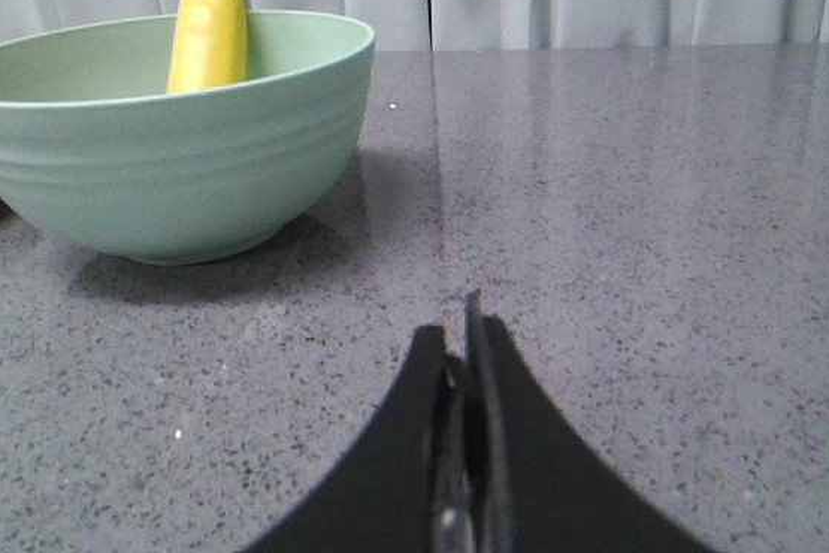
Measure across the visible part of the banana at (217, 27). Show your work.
Physical span ≈ 3.7 cm
Edge pixels: (175, 27), (245, 27)
Span in the image = 245 - 175 = 70 px
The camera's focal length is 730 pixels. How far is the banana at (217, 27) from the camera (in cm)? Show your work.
Depth = focal length · physical span / span in the image = 730 · 3.7 / 70 = 38.6 cm
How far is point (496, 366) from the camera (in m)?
0.10
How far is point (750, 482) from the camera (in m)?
0.22
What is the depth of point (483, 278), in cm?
33.1
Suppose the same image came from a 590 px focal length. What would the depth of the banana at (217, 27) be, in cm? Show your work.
Depth = focal length · physical span / span in the image = 590 · 3.7 / 70 = 31.2 cm
